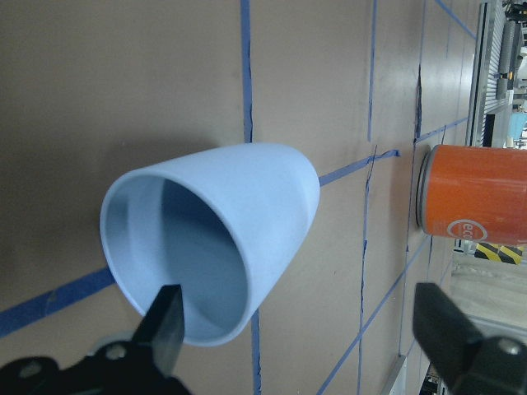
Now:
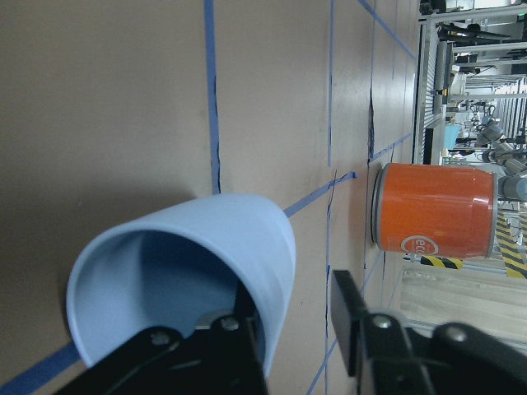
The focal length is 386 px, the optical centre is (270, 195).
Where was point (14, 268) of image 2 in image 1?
[67, 191]
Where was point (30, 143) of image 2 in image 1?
[81, 86]
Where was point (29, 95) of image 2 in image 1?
[81, 45]
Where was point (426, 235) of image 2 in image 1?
[474, 220]
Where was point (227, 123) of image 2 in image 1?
[261, 87]
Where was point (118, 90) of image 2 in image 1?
[157, 46]
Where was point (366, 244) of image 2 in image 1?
[409, 227]
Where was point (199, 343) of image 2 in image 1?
on the gripper
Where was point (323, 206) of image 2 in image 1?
[360, 181]
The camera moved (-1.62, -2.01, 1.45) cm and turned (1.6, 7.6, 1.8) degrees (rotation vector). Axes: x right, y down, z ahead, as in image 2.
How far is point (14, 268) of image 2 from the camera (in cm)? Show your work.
Match in image 1: (67, 191)
Lens distortion: small
With the camera's turn undone = (67, 191) rotated by (-1.6, -7.6, -1.8) degrees = (-4, 210)
Shift in y = 210 - 268 = -58 px
Pixels from centre = 210 - 195 = 15 px
Depth = (focal length · move down - pixels from centre · move ahead) / shift = (386 · (-2.01) - 15 · 1.45) / (-58) = (-775.86 - 21.75) / (-58) = -797.61 / (-58) = 13.8 cm
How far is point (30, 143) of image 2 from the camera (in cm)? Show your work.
Match in image 1: (81, 86)
Lens distortion: small
With the camera's turn undone = (81, 86) rotated by (-1.6, -7.6, -1.8) degrees = (11, 97)
Shift in y = 97 - 143 = -46 px
Pixels from centre = 97 - 195 = -98 px
Depth = (focal length · move down - pixels from centre · move ahead) / shift = (386 · (-2.01) - (-98) · 1.45) / (-46) = (-775.86 - (-142.1)) / (-46) = -633.76 / (-46) = 13.8 cm
